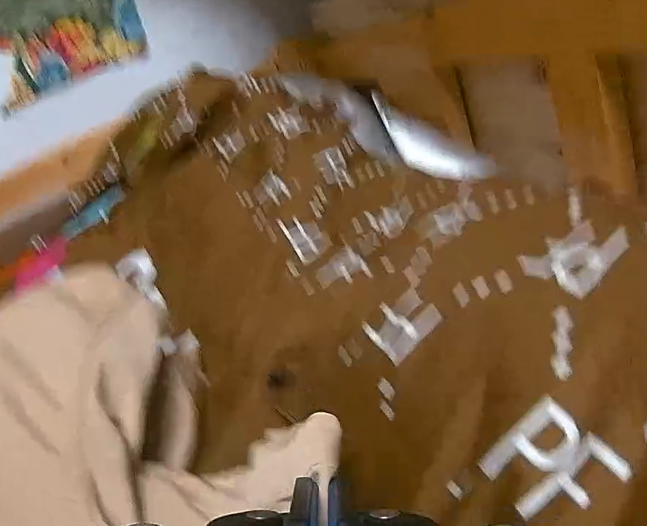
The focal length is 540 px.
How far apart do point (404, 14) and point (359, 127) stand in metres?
0.125

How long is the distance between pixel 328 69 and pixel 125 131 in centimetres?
27.4

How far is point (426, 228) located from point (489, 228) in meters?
0.053

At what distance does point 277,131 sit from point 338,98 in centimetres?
10.8

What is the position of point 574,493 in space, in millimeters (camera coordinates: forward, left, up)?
(108, -58, -51)

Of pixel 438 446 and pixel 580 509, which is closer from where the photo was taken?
pixel 580 509

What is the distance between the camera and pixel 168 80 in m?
0.753

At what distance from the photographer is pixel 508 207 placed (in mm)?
228

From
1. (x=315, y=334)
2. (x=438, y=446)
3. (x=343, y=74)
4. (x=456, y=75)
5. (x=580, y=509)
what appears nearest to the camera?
(x=580, y=509)

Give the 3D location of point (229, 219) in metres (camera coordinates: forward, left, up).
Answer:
(0.477, 0.082, 0.039)

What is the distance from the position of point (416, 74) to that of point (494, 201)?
0.271 metres

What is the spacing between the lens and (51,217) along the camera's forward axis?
69.7 centimetres

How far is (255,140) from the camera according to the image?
50.5cm

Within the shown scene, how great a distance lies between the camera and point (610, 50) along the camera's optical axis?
25.6 centimetres

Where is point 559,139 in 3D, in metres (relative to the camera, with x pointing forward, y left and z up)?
(0.331, -0.154, 0.086)

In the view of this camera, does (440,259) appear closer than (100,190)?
Yes

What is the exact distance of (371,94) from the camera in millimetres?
574

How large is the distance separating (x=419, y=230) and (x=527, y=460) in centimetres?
16.5

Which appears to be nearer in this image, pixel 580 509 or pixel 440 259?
pixel 580 509

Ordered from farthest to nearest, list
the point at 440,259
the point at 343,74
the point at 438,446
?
the point at 343,74 → the point at 440,259 → the point at 438,446

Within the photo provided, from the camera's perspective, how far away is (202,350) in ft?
1.197

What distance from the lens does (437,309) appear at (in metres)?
0.198

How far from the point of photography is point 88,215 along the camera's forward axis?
26.45 inches
